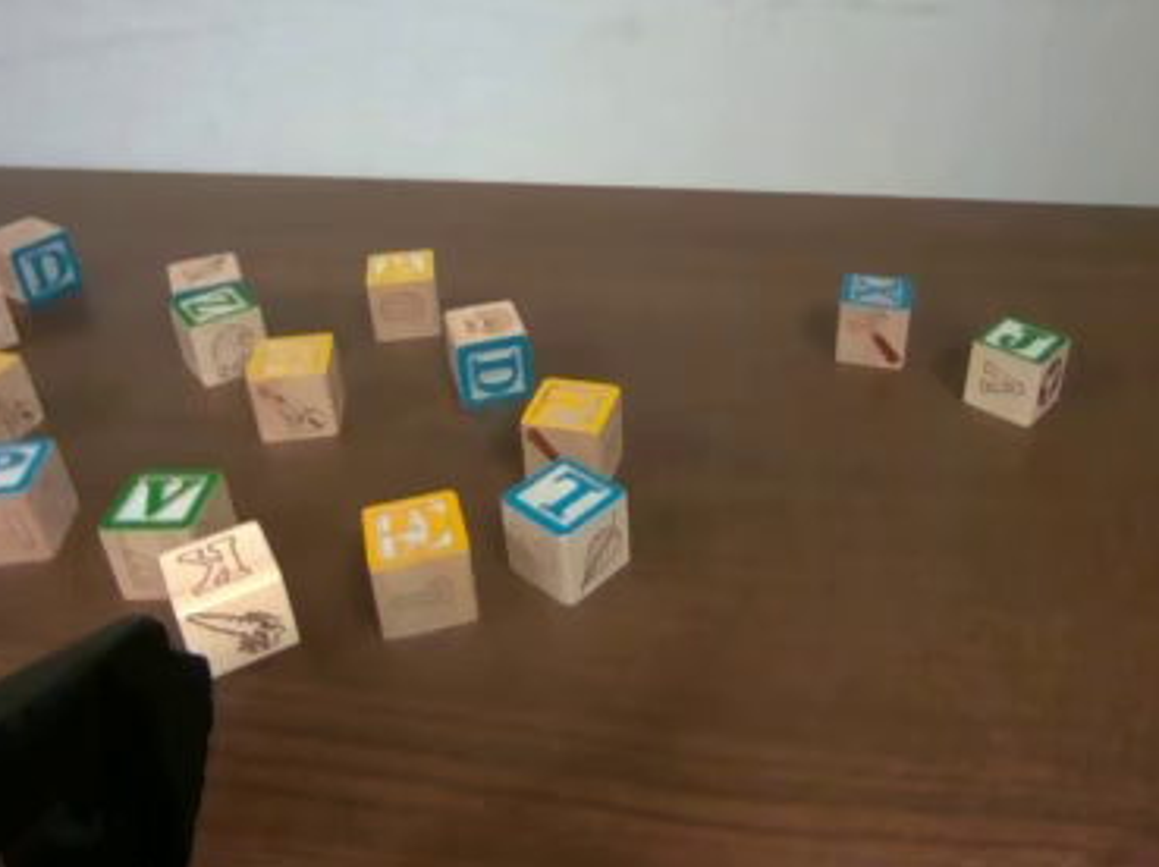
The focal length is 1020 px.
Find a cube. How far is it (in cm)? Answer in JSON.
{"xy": [416, 532], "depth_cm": 31.7}
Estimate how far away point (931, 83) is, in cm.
59.5
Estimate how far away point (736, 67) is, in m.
0.602
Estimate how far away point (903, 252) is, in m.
0.555
